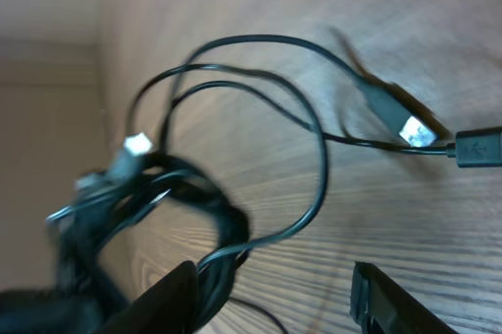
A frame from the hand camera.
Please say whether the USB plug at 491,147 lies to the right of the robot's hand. yes
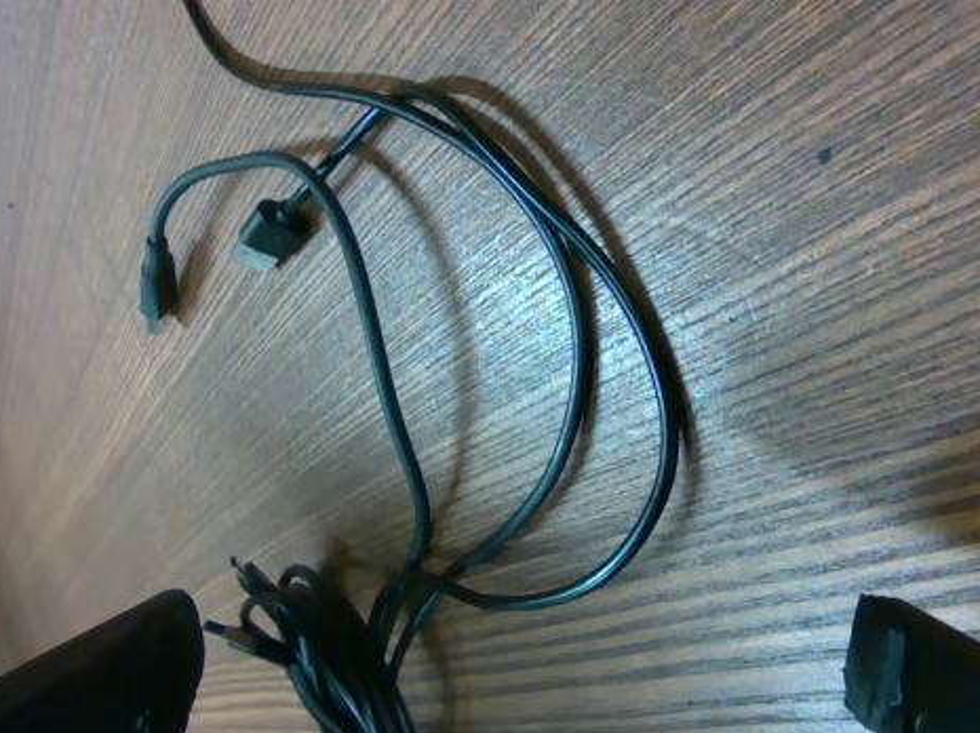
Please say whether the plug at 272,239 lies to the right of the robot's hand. no
